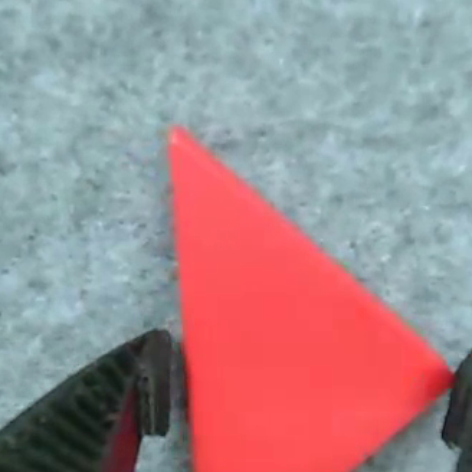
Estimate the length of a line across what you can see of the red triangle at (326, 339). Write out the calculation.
Real size ≈ 3.9 cm
Endpoints: (186, 351), (414, 333)
Size in the image = √((414 − 186)² + (351 − 333)²) = 229 px
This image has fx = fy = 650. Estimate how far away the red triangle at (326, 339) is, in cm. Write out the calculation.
Depth = focal length × real size / size in the image = 650 × 3.9 / 229 = 11.1 cm
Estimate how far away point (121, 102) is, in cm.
10.8
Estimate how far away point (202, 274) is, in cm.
10.9
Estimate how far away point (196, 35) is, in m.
0.105
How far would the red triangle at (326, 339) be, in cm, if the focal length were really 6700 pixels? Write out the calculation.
Depth = focal length × real size / size in the image = 6700 × 3.9 / 229 = 114.1 cm
